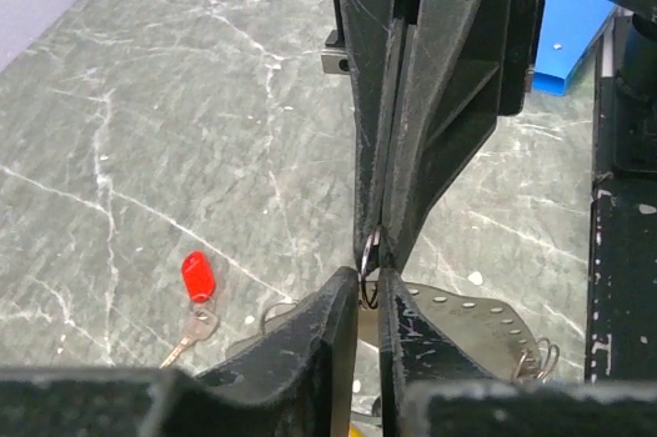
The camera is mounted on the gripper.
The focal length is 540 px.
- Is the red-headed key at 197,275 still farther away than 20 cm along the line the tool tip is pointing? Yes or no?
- No.
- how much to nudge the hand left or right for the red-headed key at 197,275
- Left 140 mm.
